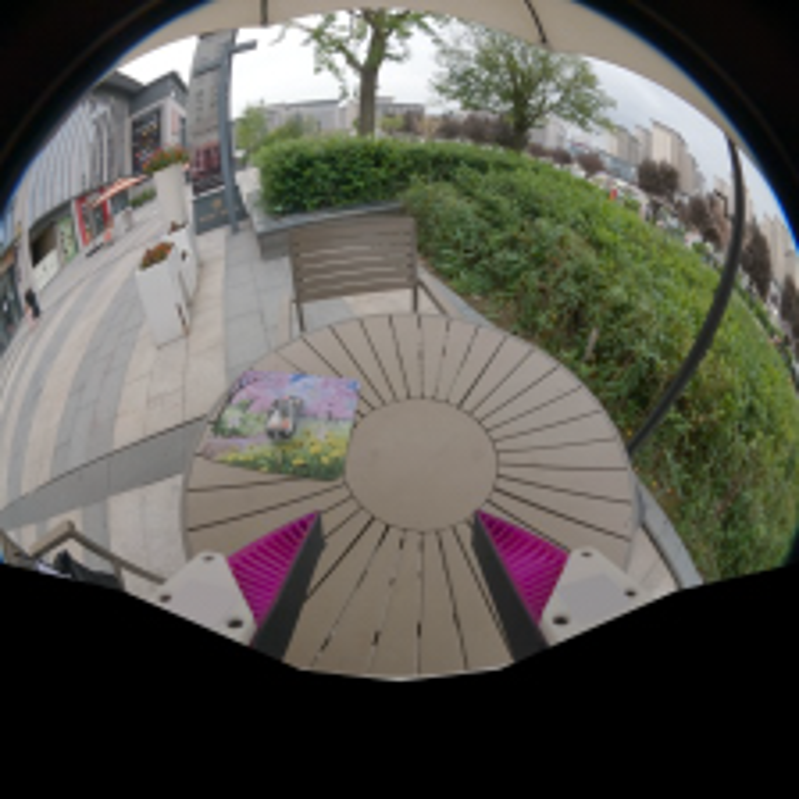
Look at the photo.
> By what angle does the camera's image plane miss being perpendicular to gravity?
41 degrees.
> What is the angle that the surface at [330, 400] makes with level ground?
1 degree.
